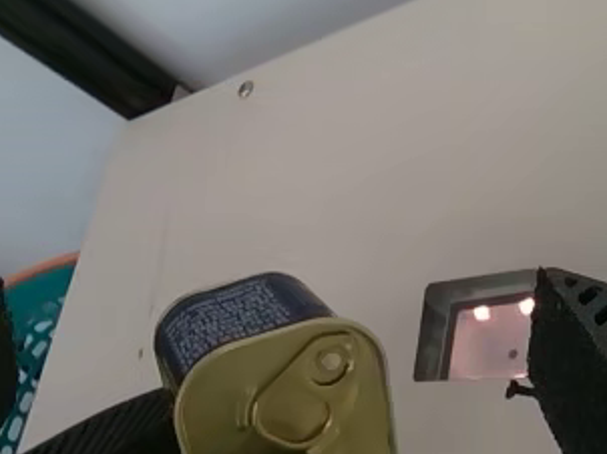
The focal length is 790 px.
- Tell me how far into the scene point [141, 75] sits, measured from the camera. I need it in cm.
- Close to 69.5 cm.
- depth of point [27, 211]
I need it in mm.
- Depth: 1017 mm.
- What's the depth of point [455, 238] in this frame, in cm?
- Looks like 39.9 cm.
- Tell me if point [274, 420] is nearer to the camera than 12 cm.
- no
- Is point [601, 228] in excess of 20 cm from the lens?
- yes
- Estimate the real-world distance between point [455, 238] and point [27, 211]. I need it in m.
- ~0.751 m
